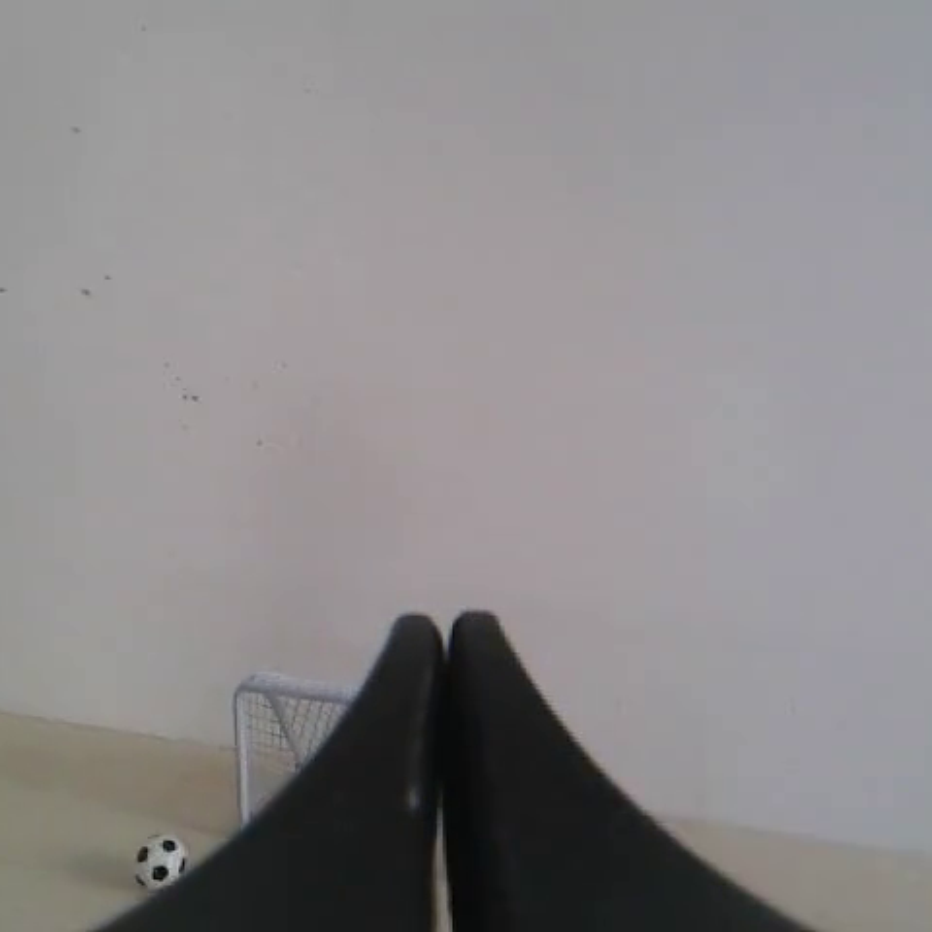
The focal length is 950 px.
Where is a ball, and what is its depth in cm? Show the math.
Pixel: (162, 855)
Endpoints: (136, 862), (187, 862)
Apparent size = 187 - 136 = 51 px
Real size ≈ 3.7 cm
Depth = focal length * real size / apparent size = 950 * 3.7 / 51 = 68.9 cm
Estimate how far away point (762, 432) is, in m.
0.668
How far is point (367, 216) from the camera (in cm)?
75.0
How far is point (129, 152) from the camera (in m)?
0.822
